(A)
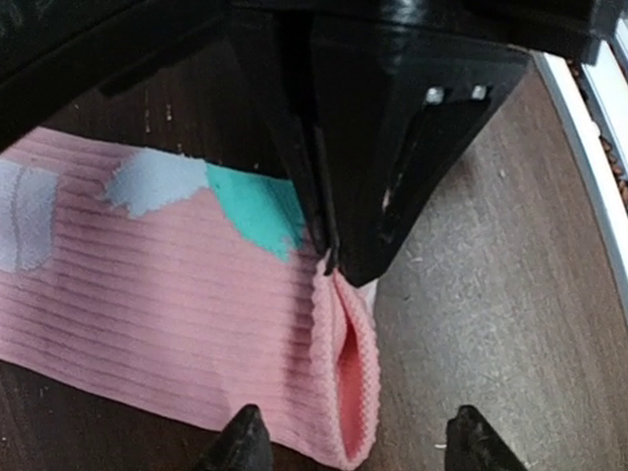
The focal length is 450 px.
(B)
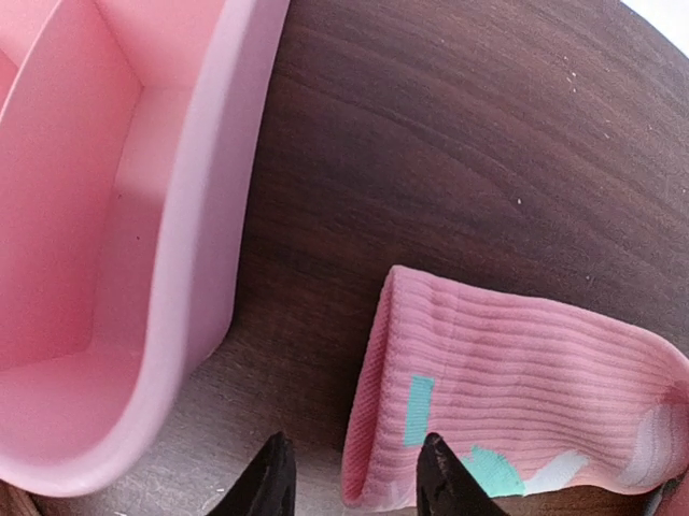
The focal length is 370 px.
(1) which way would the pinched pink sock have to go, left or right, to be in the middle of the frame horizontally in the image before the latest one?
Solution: right
